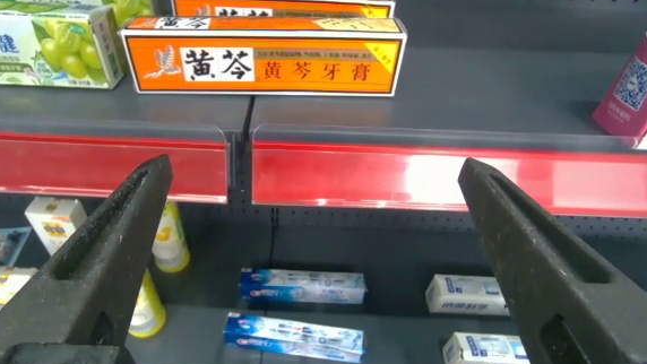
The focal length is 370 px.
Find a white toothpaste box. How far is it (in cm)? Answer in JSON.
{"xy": [460, 294], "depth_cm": 57.9}
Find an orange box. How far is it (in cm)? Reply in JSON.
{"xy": [269, 55], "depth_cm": 25.4}
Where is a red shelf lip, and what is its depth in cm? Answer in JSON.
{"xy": [310, 174], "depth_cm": 24.3}
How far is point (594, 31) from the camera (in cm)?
39.3
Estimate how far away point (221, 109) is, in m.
0.258
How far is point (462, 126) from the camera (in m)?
0.244
